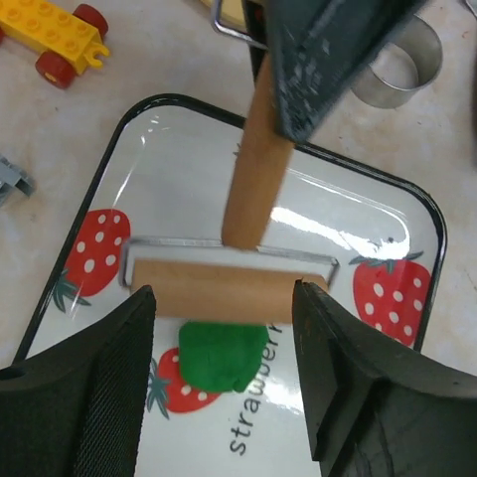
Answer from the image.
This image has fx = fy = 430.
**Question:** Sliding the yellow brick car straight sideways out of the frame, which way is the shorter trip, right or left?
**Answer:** left

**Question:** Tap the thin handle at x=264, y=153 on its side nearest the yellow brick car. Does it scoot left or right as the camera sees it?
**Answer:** right

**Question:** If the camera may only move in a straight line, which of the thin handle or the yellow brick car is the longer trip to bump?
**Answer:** the yellow brick car

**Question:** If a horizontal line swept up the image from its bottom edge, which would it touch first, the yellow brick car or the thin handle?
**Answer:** the thin handle

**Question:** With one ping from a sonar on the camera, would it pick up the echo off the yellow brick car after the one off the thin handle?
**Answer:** yes

